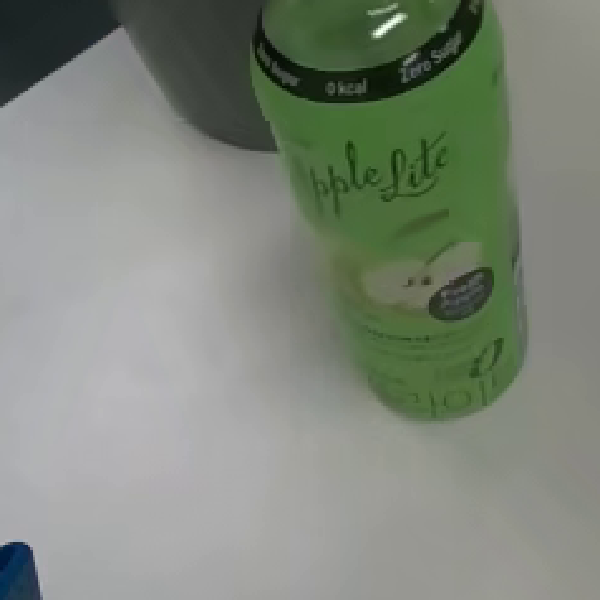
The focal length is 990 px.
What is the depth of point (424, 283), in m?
0.279
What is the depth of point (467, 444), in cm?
34.7
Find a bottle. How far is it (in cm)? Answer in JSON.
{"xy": [394, 210], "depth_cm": 25.1}
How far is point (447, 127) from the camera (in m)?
0.233
